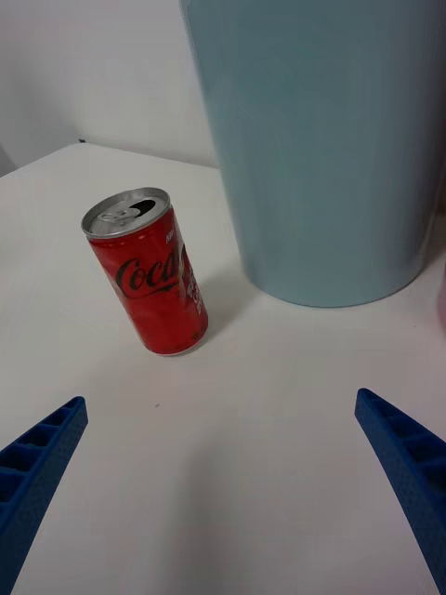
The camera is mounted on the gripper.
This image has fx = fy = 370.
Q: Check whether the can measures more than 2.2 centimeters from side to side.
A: yes
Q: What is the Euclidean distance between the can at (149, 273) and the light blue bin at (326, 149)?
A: 11.5 centimeters
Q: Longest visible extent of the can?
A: 11.1 centimeters
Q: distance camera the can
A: 20.8 centimeters
